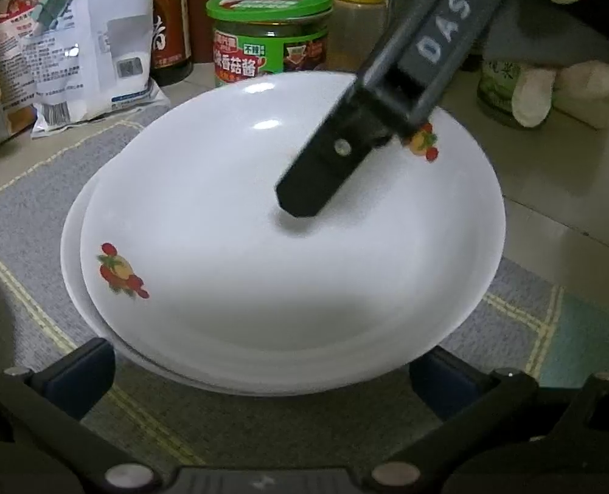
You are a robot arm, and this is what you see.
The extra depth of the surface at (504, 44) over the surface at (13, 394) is 3in.
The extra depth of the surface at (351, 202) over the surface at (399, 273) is 1in.
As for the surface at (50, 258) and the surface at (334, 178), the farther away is the surface at (50, 258).
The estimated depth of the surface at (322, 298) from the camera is 7in.
